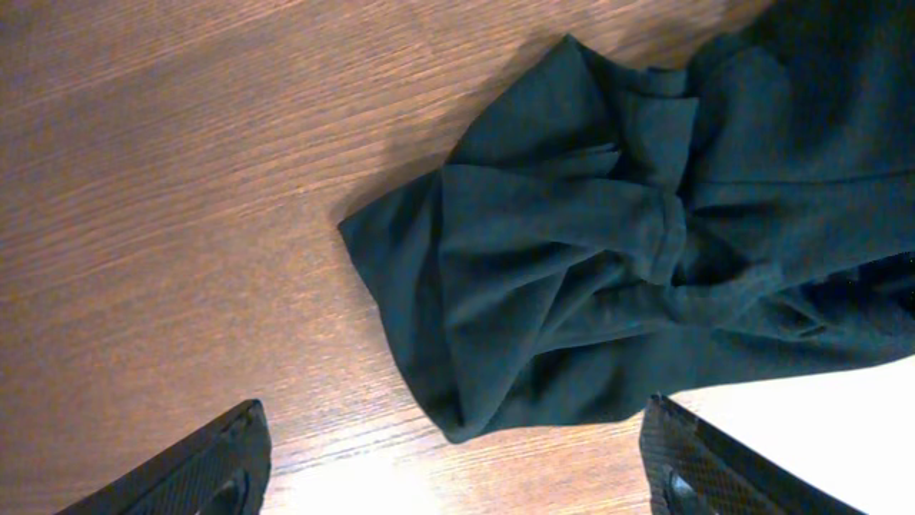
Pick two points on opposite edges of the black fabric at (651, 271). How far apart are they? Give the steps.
Real span ≈ 17.2 cm
Opposite edges: (619, 65), (670, 390)
Apparent span = √((670 − 619)² + (390 − 65)²) = 329 px
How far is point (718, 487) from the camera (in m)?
0.069
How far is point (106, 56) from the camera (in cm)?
27.9
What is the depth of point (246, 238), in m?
0.283
